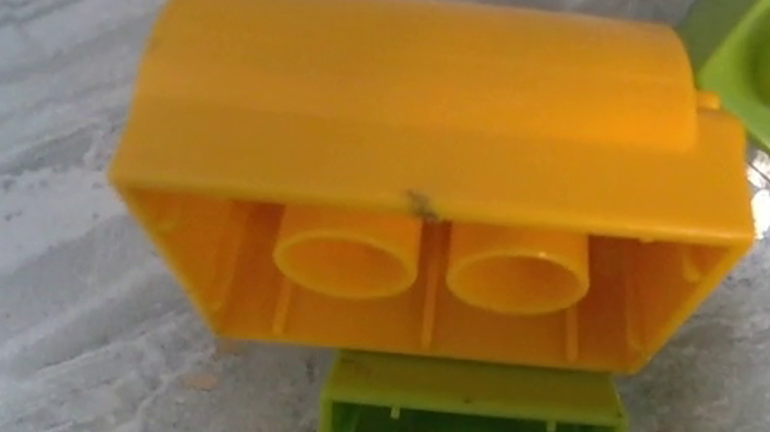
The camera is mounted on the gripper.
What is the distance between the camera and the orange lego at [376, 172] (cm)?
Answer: 5.0 centimetres.
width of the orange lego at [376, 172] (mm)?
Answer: 47 millimetres.
